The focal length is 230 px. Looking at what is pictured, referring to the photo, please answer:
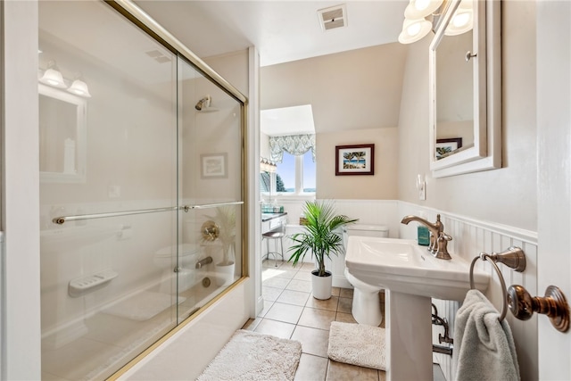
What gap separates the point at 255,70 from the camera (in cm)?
199

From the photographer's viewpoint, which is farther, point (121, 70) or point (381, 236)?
point (381, 236)

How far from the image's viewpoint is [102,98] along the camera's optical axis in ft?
5.02

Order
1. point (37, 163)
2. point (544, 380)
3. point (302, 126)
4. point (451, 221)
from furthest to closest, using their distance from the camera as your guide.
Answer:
point (302, 126) > point (451, 221) > point (37, 163) > point (544, 380)

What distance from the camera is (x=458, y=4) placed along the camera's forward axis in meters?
1.04

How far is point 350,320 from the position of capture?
6.57 ft

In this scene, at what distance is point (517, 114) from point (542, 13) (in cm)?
41

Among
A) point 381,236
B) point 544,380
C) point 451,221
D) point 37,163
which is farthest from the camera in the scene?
point 381,236

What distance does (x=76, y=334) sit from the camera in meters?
1.27

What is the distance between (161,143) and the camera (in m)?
1.95

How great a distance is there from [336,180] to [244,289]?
5.43 ft

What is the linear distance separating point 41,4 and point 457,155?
2.24m

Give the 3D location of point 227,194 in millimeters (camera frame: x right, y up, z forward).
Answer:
(-522, -32, 2068)

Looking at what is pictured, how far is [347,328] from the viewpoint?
1.85 metres

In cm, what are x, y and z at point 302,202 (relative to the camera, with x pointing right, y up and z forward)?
(28, -20, 389)

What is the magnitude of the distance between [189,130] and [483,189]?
6.66ft

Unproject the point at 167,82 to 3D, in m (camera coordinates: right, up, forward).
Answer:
(-0.99, 0.91, 1.91)

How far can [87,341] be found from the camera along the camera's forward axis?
4.25 feet

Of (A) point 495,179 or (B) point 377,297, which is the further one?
(B) point 377,297

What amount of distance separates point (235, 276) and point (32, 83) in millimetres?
1724

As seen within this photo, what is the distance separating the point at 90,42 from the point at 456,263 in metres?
2.41

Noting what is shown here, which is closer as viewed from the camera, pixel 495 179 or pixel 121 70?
pixel 495 179

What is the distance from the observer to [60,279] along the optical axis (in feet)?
4.07
